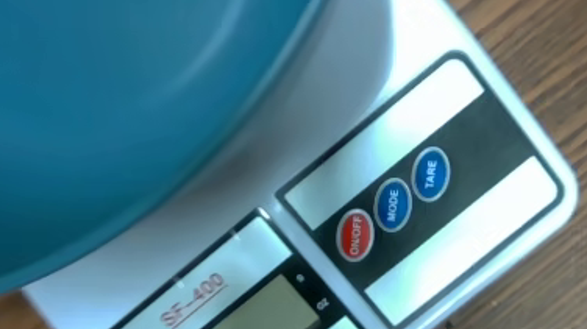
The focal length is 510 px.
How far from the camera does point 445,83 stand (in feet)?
0.47

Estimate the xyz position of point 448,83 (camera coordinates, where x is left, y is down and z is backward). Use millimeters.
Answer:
(-45, -23, -144)

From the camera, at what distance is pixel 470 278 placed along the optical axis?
0.14m

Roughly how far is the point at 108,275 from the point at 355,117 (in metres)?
0.09

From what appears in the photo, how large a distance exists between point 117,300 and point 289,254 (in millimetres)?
54

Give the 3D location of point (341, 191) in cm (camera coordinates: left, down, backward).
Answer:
(-1.4, 0.8, -14.9)

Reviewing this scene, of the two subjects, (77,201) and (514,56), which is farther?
(514,56)

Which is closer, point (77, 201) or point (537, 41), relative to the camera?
point (77, 201)

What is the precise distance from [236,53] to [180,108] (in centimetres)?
2.2

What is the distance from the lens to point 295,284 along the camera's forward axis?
0.497 feet

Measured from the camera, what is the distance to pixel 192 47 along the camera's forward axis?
154 millimetres

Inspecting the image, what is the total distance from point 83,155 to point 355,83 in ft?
0.26

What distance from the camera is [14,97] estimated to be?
160mm

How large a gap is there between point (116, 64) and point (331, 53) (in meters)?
0.06

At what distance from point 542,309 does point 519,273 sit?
0.01 m

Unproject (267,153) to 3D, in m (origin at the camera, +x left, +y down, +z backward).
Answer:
(0.007, -0.003, -0.152)

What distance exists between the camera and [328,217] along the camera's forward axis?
5.88 inches

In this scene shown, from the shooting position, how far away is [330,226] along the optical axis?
150 millimetres

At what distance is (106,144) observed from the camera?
0.498 ft

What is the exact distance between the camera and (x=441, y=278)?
14.6 cm
